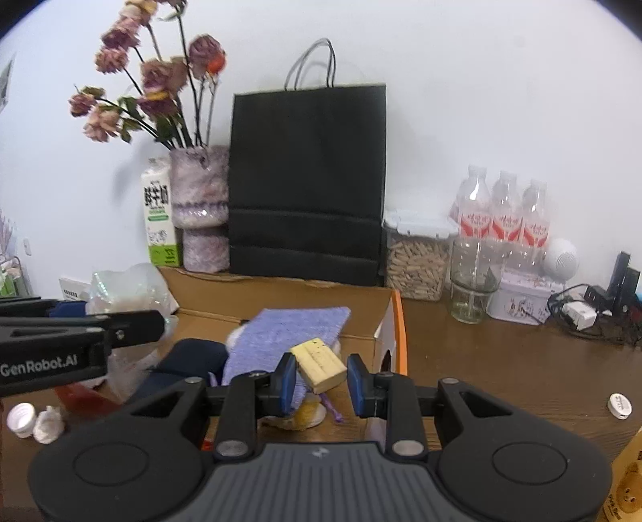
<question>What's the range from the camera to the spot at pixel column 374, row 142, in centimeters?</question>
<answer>37.2 cm.</answer>
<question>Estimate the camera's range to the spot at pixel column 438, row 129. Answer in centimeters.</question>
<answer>43.9 cm.</answer>
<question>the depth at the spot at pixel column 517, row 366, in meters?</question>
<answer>0.306 m.</answer>
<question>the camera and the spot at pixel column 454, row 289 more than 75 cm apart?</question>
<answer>No.</answer>
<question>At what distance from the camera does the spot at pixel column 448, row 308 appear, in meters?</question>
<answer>0.431 m.</answer>
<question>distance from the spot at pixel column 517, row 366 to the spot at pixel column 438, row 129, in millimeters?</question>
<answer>399 mm.</answer>
